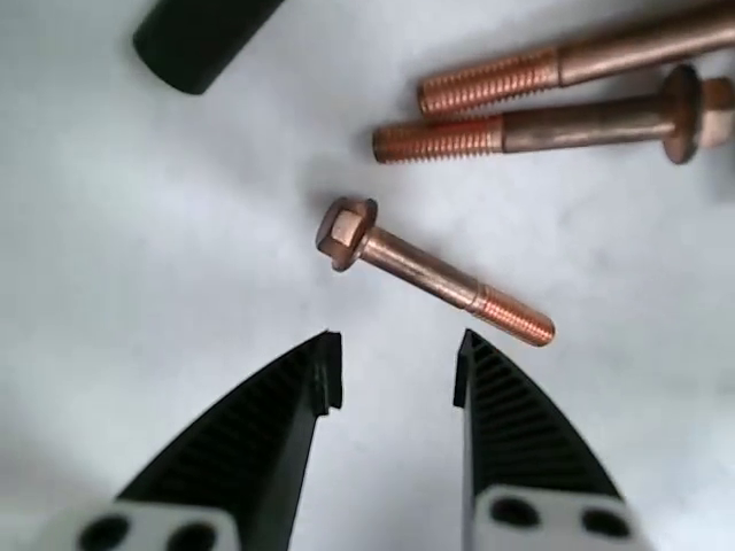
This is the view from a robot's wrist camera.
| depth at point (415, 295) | 16.0 cm. |
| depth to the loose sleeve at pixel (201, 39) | 11.0 cm. |
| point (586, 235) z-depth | 14.3 cm. |
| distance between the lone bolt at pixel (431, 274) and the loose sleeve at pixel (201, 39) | 8.0 cm. |
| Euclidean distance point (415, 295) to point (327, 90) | 6.5 cm. |
